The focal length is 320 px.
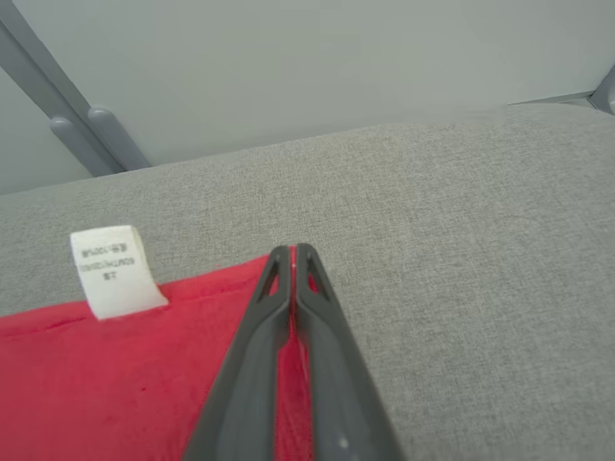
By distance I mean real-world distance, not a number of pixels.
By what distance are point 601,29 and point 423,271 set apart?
2.103ft

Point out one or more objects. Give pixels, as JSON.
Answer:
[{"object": "white care label", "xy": [111, 269]}]

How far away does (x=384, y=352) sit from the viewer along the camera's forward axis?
0.154m

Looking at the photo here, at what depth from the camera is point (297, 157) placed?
22.9 centimetres

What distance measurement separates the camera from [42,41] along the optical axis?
0.378 meters

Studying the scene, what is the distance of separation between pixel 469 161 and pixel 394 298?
0.382 feet

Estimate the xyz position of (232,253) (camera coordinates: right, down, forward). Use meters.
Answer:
(-0.044, 0.014, 0.182)

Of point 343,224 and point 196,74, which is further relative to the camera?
point 196,74

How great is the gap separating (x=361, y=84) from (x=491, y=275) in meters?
0.448

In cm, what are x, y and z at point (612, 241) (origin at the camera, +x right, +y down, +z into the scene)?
(17.3, 0.6, 18.8)

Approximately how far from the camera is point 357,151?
0.231m

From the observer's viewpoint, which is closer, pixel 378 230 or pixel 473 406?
pixel 473 406

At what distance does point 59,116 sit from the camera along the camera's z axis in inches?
18.60

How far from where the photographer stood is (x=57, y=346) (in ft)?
0.491

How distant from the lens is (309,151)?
0.765 ft

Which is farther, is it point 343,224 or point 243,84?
point 243,84

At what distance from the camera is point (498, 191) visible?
0.205 metres

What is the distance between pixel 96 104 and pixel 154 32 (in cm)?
16.2
